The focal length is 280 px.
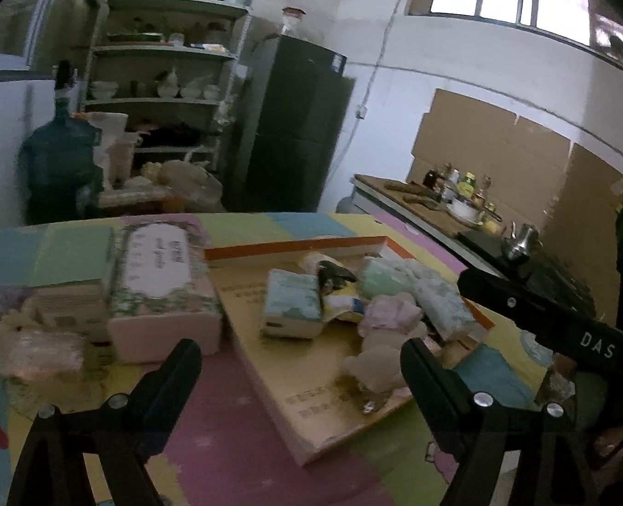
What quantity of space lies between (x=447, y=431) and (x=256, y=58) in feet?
7.269

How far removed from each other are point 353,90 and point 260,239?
2.014 meters

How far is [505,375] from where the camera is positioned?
10.38 inches

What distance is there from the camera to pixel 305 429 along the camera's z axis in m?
0.171

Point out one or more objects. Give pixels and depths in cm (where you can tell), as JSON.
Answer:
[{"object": "pale patterned pack", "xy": [444, 301], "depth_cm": 28.2}, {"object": "blue-white tissue pack", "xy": [292, 306], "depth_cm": 24.2}, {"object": "white box", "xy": [71, 306], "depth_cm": 14.9}, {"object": "plastic-wrapped packet", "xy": [39, 347]}, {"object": "floral tissue box", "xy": [158, 283], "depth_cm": 18.4}]

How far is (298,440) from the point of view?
0.141m

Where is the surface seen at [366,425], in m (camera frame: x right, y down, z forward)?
(0.037, 0.111, 0.155)

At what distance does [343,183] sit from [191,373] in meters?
2.165

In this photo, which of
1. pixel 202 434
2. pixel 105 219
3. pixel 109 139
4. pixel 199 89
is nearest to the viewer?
pixel 202 434

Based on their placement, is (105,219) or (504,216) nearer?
(105,219)

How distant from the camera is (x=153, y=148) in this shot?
1468 mm

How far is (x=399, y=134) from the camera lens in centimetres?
169.1

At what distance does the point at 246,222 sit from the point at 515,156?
1386mm

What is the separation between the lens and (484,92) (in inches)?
45.89

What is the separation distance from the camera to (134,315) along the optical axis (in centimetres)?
15.5

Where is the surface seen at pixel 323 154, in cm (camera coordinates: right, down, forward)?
(9.9, -77.1, 212.2)

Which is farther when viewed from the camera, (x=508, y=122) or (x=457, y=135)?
(x=457, y=135)

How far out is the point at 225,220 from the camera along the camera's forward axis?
42.8 centimetres
